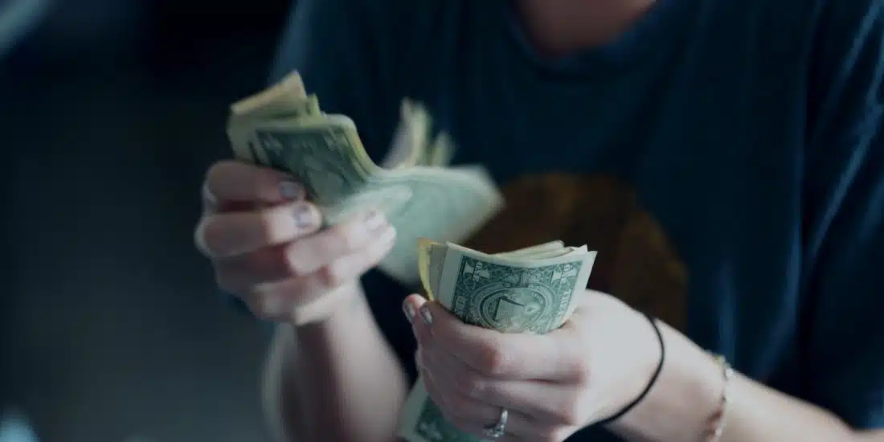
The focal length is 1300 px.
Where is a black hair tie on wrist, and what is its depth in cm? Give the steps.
Location: (650, 382)
Edges: (606, 424), (662, 333)
Apparent size = sqrt((662 - 606)**2 + (424 - 333)**2) = 107 px
Actual size ~ 5.1 cm
Distance from the camera = focal length * actual size / apparent size = 1300 * 5.1 / 107 = 62.0 cm
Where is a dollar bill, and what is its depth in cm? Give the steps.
Location: (357, 176)
Edges: (232, 109), (482, 223)
Apparent size = sqrt((482 - 232)**2 + (223 - 109)**2) = 275 px
Actual size ~ 12.9 cm
Distance from the camera = focal length * actual size / apparent size = 1300 * 12.9 / 275 = 61.0 cm
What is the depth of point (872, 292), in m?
0.641
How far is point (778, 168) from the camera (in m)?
0.655
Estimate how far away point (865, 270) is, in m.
0.643
